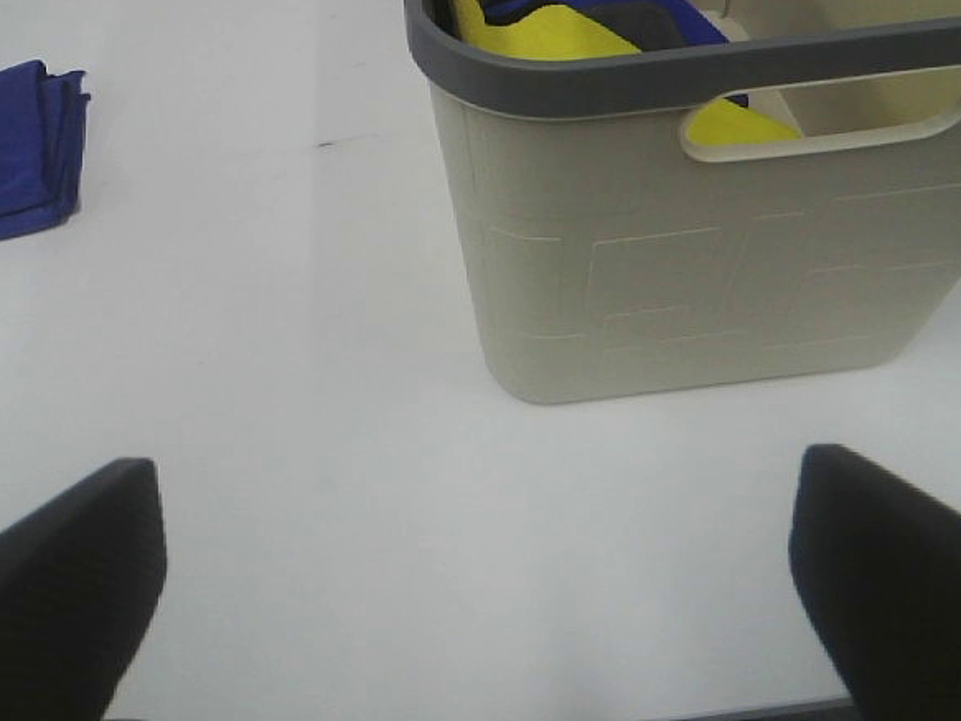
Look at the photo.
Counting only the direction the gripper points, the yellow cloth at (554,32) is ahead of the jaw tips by 420 millimetres.
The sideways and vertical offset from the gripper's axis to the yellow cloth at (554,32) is 59 millimetres right and 43 millimetres up.
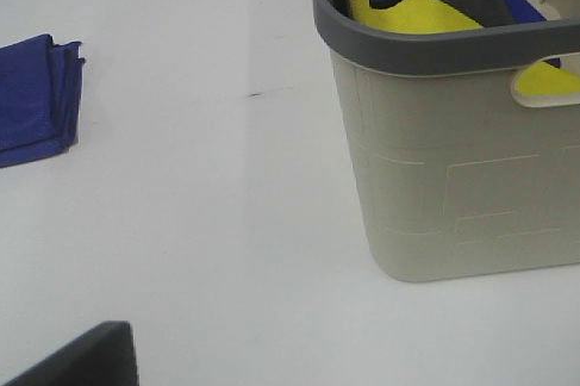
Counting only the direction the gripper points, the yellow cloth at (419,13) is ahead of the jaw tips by 420 millimetres.
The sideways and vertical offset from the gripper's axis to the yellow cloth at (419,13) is 59 millimetres right and 43 millimetres up.
